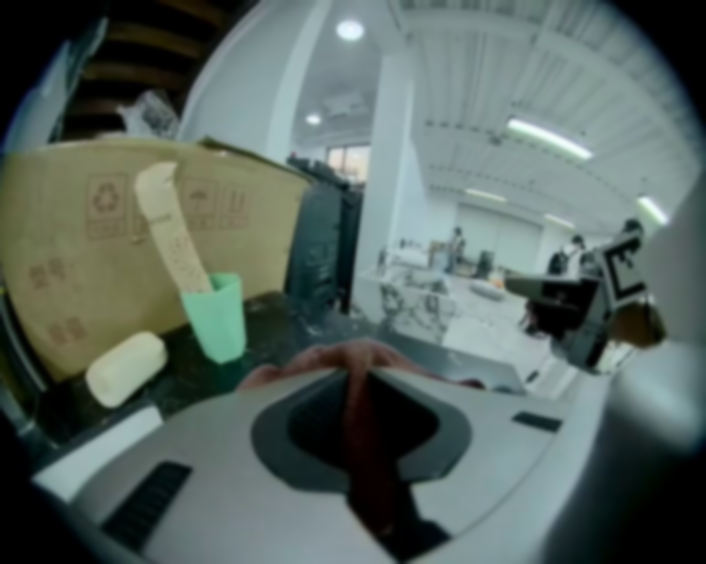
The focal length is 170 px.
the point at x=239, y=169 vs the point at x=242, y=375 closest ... point at x=242, y=375
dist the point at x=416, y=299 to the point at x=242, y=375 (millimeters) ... 648
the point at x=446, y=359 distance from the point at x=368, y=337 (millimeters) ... 121
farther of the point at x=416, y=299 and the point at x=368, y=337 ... point at x=416, y=299
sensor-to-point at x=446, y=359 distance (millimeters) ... 217
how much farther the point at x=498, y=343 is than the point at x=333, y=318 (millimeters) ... 1390
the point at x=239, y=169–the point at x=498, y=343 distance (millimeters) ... 2636
